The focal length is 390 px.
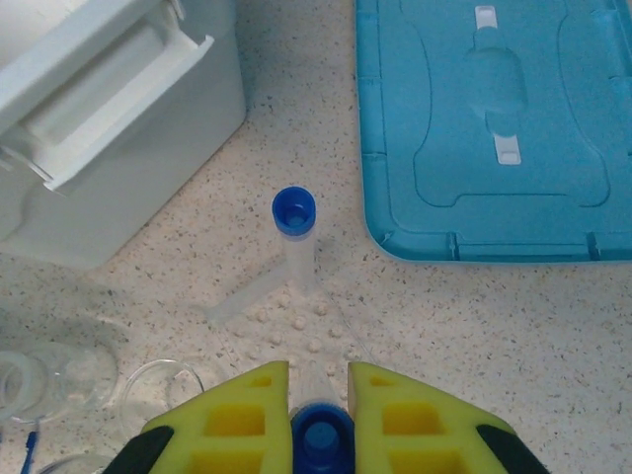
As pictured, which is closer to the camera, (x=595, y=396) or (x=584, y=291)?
(x=595, y=396)

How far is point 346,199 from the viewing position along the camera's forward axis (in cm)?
31.0

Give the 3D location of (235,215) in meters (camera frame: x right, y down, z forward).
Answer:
(-0.065, -0.020, 0.307)

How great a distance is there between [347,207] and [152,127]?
15.1cm

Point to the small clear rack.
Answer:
(295,317)

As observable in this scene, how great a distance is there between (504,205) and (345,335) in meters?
0.16

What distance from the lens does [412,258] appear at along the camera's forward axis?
293 millimetres

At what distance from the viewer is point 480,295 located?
28.7 centimetres

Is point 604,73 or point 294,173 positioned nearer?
point 294,173

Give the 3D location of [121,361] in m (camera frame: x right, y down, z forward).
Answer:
(-0.140, 0.087, 0.275)

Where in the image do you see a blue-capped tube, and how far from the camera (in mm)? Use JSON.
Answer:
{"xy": [319, 440], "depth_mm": 73}

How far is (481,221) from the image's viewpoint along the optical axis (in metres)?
0.30

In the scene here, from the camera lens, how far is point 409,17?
1.176 ft

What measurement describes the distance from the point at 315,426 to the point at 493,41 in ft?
1.26

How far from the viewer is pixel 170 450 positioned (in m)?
0.06

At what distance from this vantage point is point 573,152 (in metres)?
0.32

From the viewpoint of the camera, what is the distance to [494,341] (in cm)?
27.7

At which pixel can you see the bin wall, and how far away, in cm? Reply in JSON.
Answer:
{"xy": [111, 151], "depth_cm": 16.4}

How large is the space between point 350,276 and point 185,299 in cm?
12.4

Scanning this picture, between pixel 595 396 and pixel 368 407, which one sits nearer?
pixel 368 407
